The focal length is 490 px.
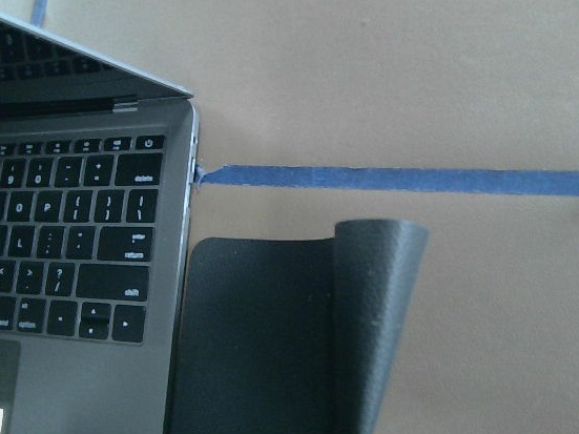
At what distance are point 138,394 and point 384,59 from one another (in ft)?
0.620

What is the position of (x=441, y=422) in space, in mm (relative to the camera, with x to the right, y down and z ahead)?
(59, 79, 185)

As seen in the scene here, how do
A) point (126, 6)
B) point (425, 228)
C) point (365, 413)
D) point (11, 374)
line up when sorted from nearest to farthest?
point (365, 413) → point (425, 228) → point (11, 374) → point (126, 6)

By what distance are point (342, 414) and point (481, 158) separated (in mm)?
116

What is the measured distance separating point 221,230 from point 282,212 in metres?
0.031

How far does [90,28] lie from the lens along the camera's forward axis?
0.284 metres

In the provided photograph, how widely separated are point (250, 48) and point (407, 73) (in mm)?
80

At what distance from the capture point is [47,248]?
25.3cm

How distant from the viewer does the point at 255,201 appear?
0.229 meters

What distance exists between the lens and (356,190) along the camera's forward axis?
21.4 cm

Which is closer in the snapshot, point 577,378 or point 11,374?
point 577,378

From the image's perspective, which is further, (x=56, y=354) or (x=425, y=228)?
(x=56, y=354)

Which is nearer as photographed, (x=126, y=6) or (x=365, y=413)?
(x=365, y=413)

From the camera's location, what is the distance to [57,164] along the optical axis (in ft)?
0.861

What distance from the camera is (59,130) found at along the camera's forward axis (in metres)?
0.265

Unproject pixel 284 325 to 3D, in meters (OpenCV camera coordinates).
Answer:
(-0.002, 0.047, 0.211)

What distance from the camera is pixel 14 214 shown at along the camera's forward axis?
264 mm

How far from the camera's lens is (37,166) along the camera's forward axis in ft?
0.872

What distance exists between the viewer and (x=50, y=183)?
26.1cm

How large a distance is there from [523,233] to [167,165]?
0.162 meters

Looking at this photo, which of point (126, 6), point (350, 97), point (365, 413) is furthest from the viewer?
point (126, 6)

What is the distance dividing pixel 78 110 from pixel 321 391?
0.192 metres

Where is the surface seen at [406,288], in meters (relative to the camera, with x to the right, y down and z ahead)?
(0.044, 0.027, 0.182)
